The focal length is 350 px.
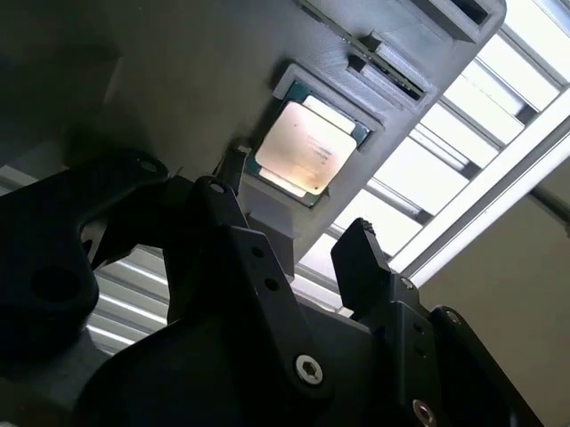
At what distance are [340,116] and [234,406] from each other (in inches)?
5.63

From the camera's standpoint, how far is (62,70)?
17.1cm

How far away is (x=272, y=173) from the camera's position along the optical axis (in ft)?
0.62

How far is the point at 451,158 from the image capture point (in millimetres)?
207

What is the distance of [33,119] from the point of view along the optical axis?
0.604 feet

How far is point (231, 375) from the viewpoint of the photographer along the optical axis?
0.07m

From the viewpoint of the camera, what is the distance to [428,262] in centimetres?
24.6

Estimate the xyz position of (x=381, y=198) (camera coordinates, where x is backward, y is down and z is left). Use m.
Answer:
(-0.221, -0.009, -0.061)

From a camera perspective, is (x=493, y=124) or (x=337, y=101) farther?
(x=493, y=124)

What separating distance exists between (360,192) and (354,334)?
13.9 centimetres

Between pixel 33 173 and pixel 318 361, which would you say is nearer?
pixel 318 361

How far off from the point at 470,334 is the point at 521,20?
6.13 inches

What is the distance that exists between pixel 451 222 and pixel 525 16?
0.391ft

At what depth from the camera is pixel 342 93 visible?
0.583ft

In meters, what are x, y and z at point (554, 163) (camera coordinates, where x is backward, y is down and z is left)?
(-0.206, -0.029, -0.160)

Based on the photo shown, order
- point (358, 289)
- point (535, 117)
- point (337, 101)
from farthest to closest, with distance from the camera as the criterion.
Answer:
point (535, 117)
point (337, 101)
point (358, 289)

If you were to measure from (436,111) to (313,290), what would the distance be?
0.15 metres

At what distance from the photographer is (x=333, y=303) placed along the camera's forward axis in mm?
268

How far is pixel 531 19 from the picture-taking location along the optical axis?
0.17 m

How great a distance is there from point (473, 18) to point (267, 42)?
0.09 m

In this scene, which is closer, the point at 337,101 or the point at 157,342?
the point at 157,342

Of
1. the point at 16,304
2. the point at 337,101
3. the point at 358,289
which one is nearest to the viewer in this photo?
the point at 16,304

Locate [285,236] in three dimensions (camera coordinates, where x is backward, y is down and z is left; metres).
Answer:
(-0.222, 0.015, -0.001)
